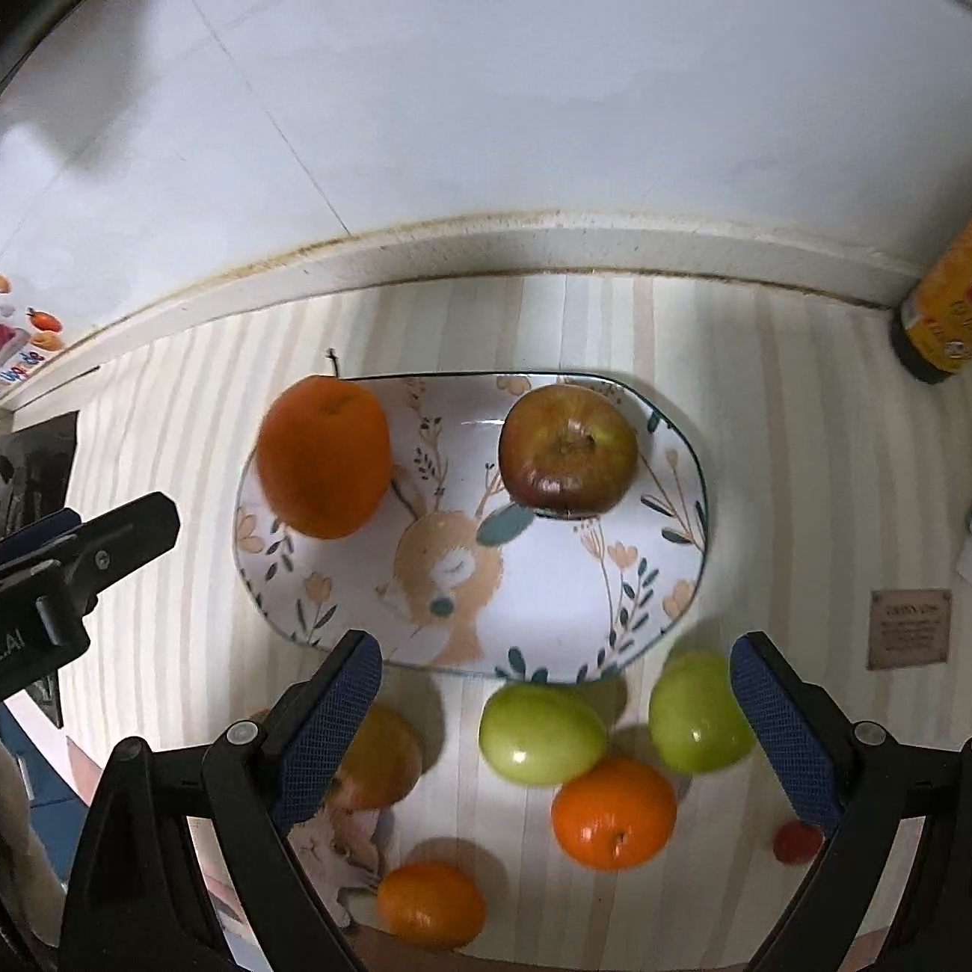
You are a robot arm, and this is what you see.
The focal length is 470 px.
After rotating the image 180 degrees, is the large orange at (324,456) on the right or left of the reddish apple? right
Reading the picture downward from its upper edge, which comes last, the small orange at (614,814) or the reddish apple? the small orange
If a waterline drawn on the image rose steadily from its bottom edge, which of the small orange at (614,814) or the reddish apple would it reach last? the reddish apple
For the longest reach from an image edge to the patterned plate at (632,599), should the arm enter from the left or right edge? left
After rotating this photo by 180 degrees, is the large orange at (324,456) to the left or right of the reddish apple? right
